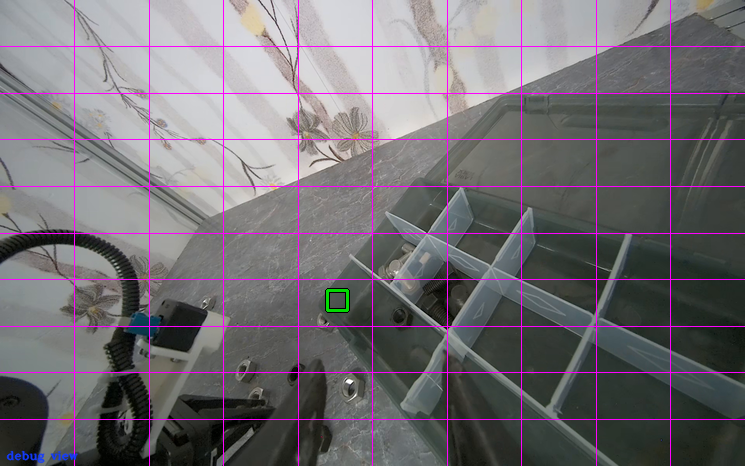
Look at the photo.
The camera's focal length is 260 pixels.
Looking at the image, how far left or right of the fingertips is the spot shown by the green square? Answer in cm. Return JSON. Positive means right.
{"right_cm": -5.0}
